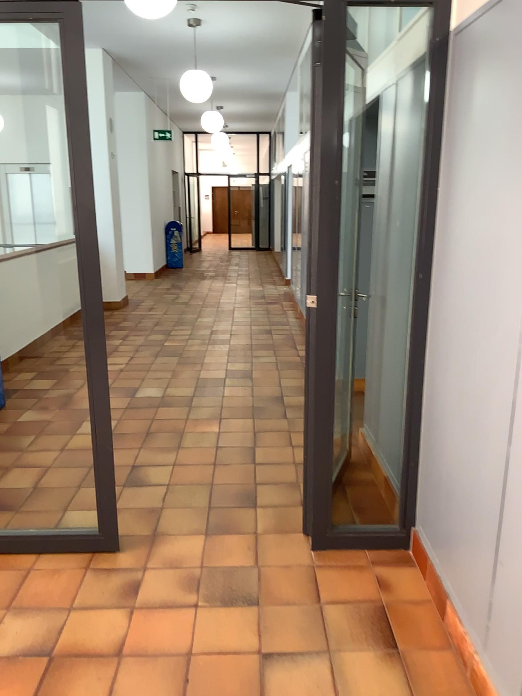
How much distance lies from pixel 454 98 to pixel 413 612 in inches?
77.0

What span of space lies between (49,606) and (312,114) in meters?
2.23

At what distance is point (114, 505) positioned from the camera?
8.96ft

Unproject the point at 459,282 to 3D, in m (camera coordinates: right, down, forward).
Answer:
(0.71, -0.21, 2.06)

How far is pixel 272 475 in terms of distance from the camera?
3.40 metres

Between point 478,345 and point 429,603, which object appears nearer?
point 478,345

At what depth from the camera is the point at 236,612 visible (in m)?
2.27

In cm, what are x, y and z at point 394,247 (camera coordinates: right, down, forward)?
(68, -47, 292)

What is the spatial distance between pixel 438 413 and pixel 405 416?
1.38 feet

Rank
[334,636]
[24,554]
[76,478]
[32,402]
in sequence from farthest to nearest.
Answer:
[32,402] > [76,478] > [24,554] > [334,636]

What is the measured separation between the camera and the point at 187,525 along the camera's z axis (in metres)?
2.87

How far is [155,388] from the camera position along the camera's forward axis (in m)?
4.92

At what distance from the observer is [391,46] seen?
287 centimetres

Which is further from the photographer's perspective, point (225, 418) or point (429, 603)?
point (225, 418)

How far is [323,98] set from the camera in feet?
7.47

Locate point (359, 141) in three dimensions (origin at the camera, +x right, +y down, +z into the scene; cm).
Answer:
(76, -152, 443)

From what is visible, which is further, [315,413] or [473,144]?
[315,413]

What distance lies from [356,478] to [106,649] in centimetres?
156

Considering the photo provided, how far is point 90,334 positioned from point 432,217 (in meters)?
1.55

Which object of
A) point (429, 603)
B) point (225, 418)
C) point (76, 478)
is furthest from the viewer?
point (225, 418)

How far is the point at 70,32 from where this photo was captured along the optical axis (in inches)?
91.9

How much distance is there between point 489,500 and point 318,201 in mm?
1341

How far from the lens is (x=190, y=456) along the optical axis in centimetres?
364
